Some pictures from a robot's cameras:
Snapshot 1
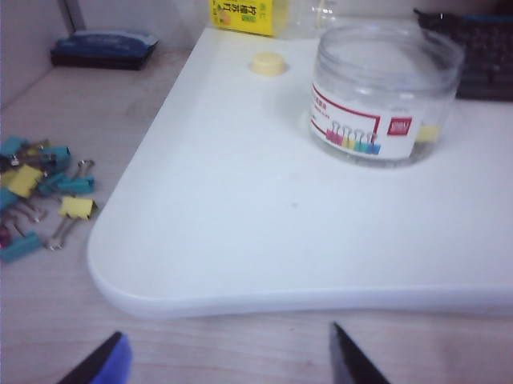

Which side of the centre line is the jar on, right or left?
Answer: right
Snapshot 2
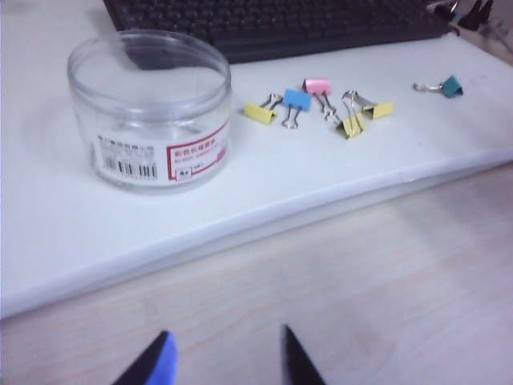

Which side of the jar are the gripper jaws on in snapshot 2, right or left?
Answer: right
